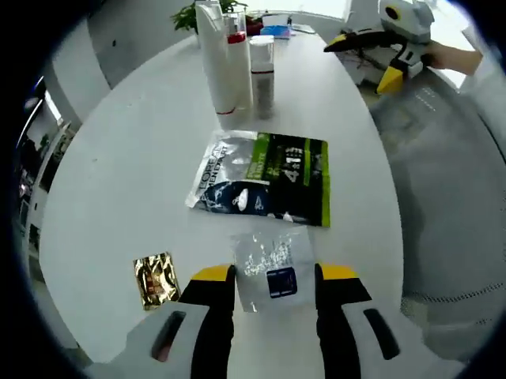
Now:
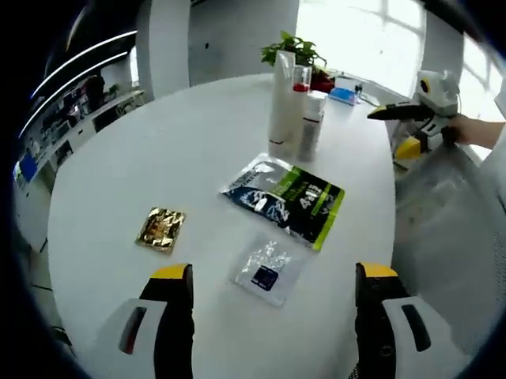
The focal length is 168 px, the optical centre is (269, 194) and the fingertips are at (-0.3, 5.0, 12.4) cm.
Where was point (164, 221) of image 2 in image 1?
[153, 271]
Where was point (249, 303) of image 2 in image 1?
[278, 317]
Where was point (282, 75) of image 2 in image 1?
[211, 30]
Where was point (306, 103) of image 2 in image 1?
[251, 54]
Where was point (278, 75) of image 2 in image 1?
[205, 32]
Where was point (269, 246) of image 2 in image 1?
[272, 245]
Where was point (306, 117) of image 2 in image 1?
[255, 70]
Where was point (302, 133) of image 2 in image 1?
[255, 90]
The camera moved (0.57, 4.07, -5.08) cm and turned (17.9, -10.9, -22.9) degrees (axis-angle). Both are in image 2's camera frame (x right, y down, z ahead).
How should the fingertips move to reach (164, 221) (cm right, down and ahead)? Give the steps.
In image 1: (153, 271)
Lens distortion: significant, but it mostly cancels in the depth
With the camera's turn undone = (153, 271) rotated by (-17.9, 10.9, 22.9) degrees = (151, 278)
Shift in y = 278 - 221 = 57 px
Pixels from centre = 278 - 194 = 84 px
Depth = (focal length * move down - pixels from centre * move ahead) / shift = (168 * 4.07 - 84 * (-5.08)) / 57 = (683.76 - (-426.72)) / 57 = 1110.48 / 57 = 19.5 cm
Right of the camera: about -14.4 cm
Down from the camera: about 3.6 cm
Offset = (right, down, depth) - fingertips = (-14.4, 3.6, 19.5) - (-0.3, 5.0, 12.4) = (-14.1, -1.4, 7.1) cm
Between the fingers? no
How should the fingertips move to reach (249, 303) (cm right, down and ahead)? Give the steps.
In image 1: (278, 317)
Lens distortion: too large to triangulate
Depth: about 13.8 cm
Right of the camera: about -1.9 cm
Down from the camera: about 10.6 cm
Offset = (right, down, depth) - fingertips = (-1.9, 10.6, 13.8) - (-0.3, 5.0, 12.4) = (-1.6, 5.6, 1.4) cm
Between the fingers? no
